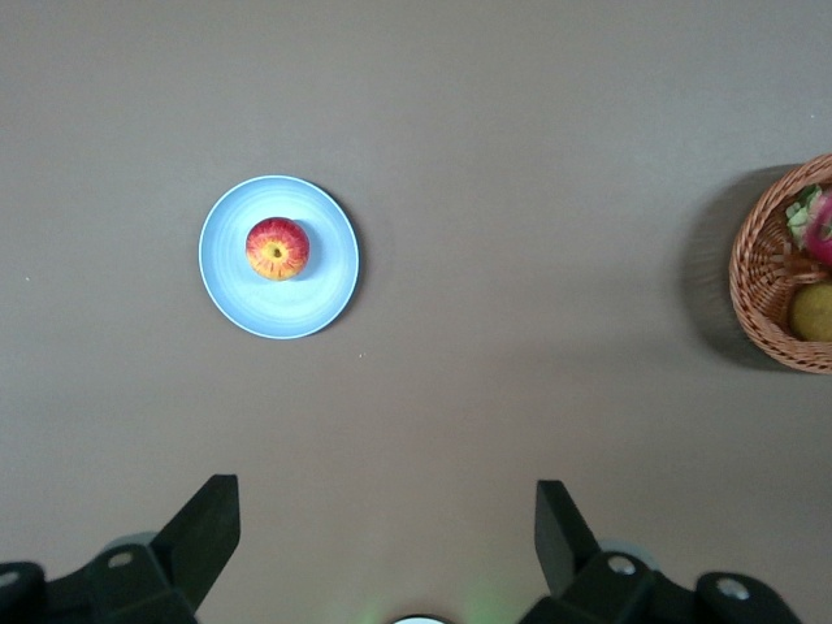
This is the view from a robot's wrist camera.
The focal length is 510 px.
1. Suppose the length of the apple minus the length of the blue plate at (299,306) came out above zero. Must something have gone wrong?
Yes
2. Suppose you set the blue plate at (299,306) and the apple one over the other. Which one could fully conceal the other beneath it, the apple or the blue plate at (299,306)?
The blue plate
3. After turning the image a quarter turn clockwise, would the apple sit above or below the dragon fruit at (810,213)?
Above
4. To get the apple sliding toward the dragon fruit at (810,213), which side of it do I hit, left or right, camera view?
Left
